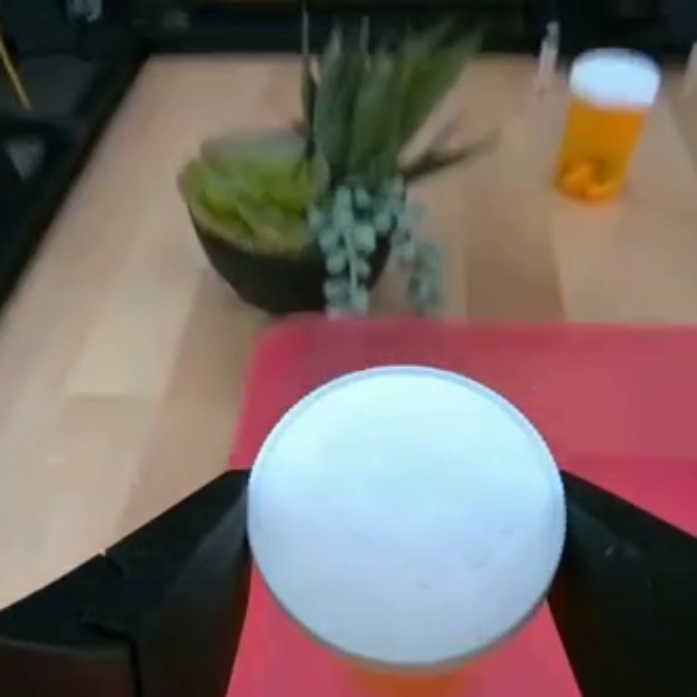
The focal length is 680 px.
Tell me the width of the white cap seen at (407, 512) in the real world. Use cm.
4.6 cm.
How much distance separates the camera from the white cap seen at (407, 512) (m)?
0.100 m.
